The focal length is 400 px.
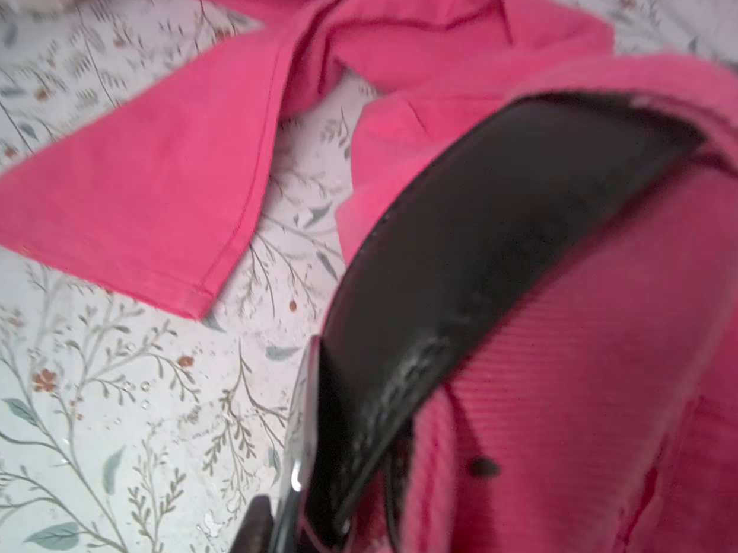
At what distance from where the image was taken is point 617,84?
3.27 inches

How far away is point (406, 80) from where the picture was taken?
33.2cm

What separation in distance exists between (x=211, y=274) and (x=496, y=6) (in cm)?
28.4

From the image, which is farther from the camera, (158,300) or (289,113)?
(289,113)

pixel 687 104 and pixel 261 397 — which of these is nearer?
pixel 687 104

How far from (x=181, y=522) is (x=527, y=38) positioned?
386 millimetres

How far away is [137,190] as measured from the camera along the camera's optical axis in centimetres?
29.4

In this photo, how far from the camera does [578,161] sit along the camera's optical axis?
0.073 meters

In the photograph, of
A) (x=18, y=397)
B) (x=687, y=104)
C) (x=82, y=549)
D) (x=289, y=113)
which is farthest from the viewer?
(x=289, y=113)

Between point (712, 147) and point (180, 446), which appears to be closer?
point (712, 147)

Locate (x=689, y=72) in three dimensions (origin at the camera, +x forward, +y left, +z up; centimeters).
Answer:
(7.9, -5.5, 3.3)

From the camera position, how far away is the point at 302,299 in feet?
0.976

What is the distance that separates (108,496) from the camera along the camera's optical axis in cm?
23.2

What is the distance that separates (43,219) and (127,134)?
89mm

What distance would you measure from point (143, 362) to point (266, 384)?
0.292 feet

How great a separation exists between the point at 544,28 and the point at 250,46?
0.703 feet

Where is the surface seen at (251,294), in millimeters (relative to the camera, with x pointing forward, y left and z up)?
(292, 90, -13)

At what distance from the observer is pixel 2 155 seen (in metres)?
0.295

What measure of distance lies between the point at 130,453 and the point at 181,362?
6.4 centimetres

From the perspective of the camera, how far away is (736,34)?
1.494ft

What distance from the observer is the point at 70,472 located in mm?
233

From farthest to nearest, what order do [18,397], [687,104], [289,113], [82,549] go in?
[289,113] > [18,397] > [82,549] > [687,104]

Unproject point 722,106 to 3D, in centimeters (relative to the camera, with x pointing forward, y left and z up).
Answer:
(7.6, -5.8, 2.6)
